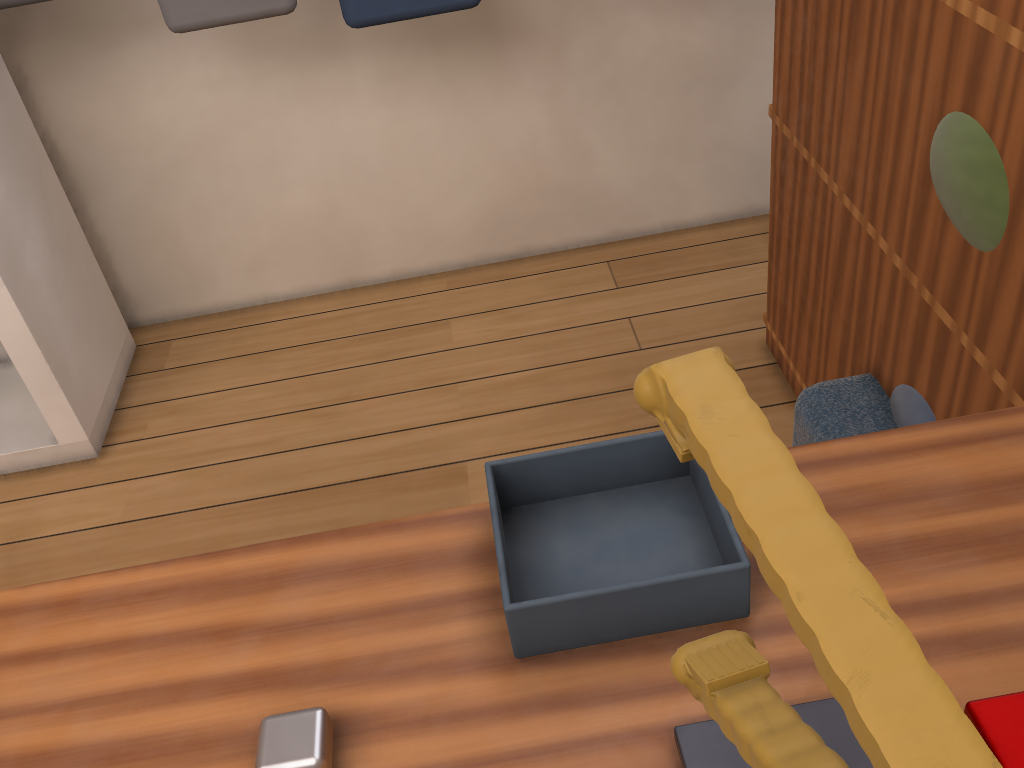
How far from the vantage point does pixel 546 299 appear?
99.70 inches

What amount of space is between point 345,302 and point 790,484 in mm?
2392

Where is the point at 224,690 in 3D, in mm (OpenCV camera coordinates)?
(-220, 235, 742)

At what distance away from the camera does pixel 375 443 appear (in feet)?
7.12

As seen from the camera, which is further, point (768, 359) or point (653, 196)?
point (653, 196)

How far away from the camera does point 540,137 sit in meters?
2.51

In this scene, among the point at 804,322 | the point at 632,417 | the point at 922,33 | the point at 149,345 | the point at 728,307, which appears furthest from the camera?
the point at 149,345

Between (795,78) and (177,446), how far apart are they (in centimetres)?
155.4

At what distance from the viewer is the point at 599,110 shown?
8.141 feet

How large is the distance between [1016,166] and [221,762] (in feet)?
3.33

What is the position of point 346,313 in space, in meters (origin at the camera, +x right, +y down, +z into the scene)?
(-0.446, -0.190, 2.614)

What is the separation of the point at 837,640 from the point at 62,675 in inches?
26.65

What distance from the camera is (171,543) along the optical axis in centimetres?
200.7

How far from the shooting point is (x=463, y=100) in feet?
7.96

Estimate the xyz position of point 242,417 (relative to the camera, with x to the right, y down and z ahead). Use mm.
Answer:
(-643, 80, 2313)

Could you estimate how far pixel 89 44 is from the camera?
7.367ft

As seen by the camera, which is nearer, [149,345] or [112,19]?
[112,19]

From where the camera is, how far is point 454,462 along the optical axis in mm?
2083

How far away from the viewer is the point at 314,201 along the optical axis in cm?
254.4

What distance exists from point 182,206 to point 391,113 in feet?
1.97

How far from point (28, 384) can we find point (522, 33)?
139.4 cm

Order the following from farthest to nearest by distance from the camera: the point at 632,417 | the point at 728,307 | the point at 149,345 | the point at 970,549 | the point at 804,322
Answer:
the point at 149,345 > the point at 728,307 > the point at 632,417 > the point at 804,322 > the point at 970,549

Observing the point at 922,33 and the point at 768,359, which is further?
the point at 768,359
